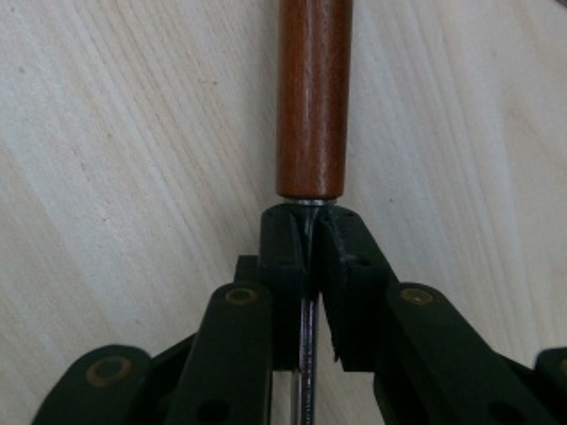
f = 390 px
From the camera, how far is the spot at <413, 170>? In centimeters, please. Approximately 11.5 cm.
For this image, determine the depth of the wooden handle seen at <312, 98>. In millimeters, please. Approximately 80 mm.
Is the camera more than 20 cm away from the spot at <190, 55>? No.
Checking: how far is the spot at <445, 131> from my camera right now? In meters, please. Approximately 0.115 m.
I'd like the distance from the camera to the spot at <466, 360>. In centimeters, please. Approximately 5.6 cm.
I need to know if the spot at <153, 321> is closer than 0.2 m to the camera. Yes.
